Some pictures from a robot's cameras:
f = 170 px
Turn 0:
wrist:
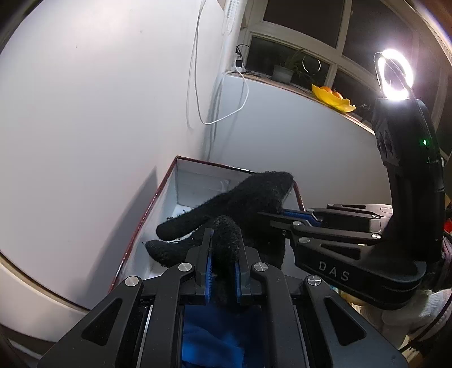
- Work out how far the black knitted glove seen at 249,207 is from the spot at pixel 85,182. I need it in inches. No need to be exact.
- 6 inches
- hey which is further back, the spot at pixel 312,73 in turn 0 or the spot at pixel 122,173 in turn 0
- the spot at pixel 312,73 in turn 0
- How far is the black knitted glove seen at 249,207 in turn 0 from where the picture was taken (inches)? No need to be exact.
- 6 inches
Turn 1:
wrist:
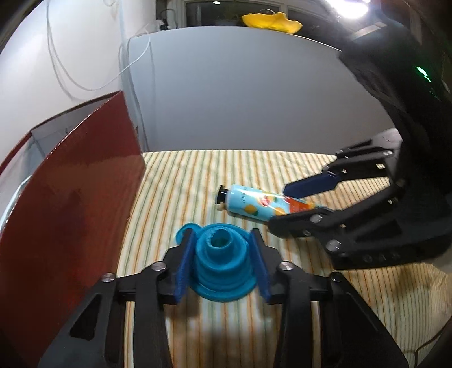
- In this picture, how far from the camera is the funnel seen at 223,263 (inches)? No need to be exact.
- 4 inches
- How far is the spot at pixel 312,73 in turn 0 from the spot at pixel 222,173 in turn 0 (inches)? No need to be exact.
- 49 inches
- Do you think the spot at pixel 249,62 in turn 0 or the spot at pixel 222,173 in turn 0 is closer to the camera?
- the spot at pixel 222,173 in turn 0
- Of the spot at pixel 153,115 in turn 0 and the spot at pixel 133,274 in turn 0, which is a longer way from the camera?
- the spot at pixel 153,115 in turn 0
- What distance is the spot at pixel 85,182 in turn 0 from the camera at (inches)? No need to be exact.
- 4 inches
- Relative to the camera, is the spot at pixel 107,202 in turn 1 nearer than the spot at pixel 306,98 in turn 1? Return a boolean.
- true
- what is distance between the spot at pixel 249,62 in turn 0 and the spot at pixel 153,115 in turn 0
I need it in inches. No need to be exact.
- 47 inches
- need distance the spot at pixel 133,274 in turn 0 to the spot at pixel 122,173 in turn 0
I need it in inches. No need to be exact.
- 4 inches
